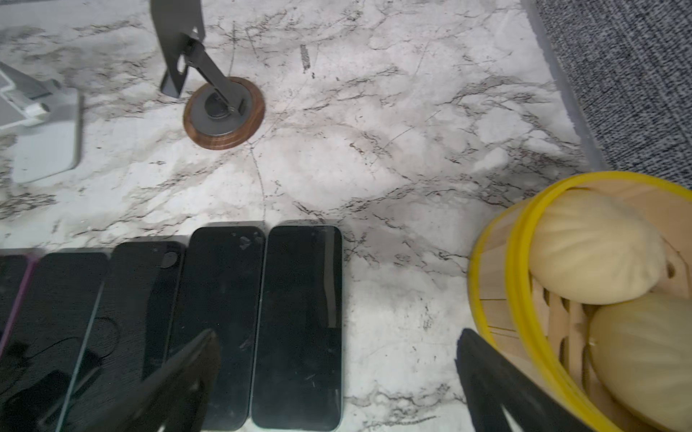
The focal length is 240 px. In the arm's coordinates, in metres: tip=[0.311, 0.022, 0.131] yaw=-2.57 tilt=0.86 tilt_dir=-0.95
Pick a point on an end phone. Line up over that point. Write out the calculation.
End phone: at (299, 325)
Where the gripper would land: (341, 328)
Offset right in the image ≈ -0.034 m
Offset up in the image ≈ 0.003 m
Image right, in the arm's axes = (cos(yaw), sin(yaw)) = (cos(-2.57), sin(-2.57)) = (-0.841, -0.541)
Image up, in the arm's axes = (-sin(yaw), cos(yaw)) = (0.541, -0.841)
Move = offset right × image right + offset up × image up = -0.034 × (-0.841, -0.541) + 0.003 × (0.541, -0.841) = (0.030, 0.016) m
Goal = tip + move = (0.311, 0.022) + (0.030, 0.016) = (0.341, 0.038) m
Length of the move = √(0.030² + 0.016²) = 0.034 m
Lined up to begin with (within 0.02 m)? 0.034 ≥ 0.02, so no
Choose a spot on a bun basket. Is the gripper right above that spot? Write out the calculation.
Bun basket: at (519, 269)
Where the gripper would land: (341, 328)
Offset right in the image ≈ 0.114 m
Offset up in the image ≈ 0.035 m
Image right, in the arm's axes = (cos(yaw), sin(yaw)) = (cos(-2.57), sin(-2.57)) = (-0.841, -0.541)
Image up, in the arm's axes = (-sin(yaw), cos(yaw)) = (0.541, -0.841)
Move = offset right × image right + offset up × image up = 0.114 × (-0.841, -0.541) + 0.035 × (0.541, -0.841) = (-0.077, -0.091) m
Goal = tip + move = (0.311, 0.022) + (-0.077, -0.091) = (0.234, -0.069) m
Length of the move = √((-0.077)² + (-0.091)²) = 0.119 m
Lined up (within 0.02 m)? 0.119 ≥ 0.02, so no
